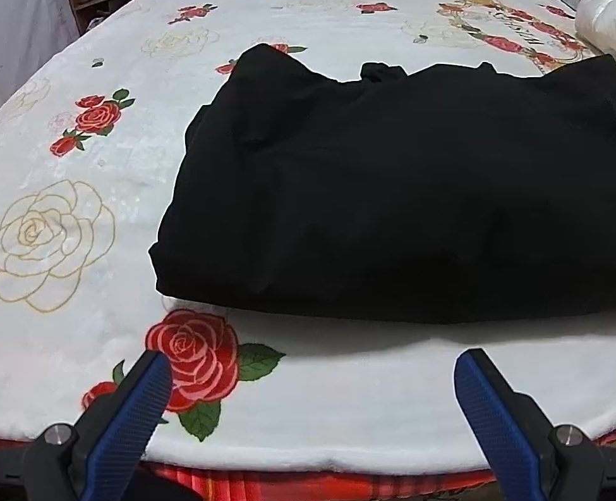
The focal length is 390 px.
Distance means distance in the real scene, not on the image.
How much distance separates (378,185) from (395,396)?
0.522ft

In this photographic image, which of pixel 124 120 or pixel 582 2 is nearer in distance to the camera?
pixel 124 120

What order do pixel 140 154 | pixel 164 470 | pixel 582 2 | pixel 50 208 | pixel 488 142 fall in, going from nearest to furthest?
pixel 164 470 → pixel 488 142 → pixel 50 208 → pixel 140 154 → pixel 582 2

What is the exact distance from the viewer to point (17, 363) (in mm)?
288

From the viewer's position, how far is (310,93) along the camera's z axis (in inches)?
15.24

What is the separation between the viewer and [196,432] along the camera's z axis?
0.262 metres

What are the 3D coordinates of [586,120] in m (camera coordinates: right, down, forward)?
(0.301, -0.139, 0.324)

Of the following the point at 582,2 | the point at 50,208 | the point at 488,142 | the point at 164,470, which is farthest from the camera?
the point at 582,2

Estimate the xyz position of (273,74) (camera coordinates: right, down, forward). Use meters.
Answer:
(-0.036, -0.186, 0.381)

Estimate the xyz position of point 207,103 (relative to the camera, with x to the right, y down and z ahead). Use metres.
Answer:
(-0.157, -0.229, 0.564)

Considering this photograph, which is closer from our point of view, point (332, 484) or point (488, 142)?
point (332, 484)

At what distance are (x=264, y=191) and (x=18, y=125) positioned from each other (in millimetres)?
556

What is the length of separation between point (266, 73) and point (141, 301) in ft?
0.860

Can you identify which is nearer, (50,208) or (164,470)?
(164,470)

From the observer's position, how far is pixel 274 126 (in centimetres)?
35.3

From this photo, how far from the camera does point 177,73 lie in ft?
2.131

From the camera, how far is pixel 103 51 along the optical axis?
72.8cm

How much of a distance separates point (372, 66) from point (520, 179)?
0.326 metres

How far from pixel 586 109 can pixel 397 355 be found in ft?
1.109

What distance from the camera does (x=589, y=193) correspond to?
259mm

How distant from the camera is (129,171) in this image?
0.460 meters

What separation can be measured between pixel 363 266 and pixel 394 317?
57 millimetres

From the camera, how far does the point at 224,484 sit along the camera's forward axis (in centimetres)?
24.8
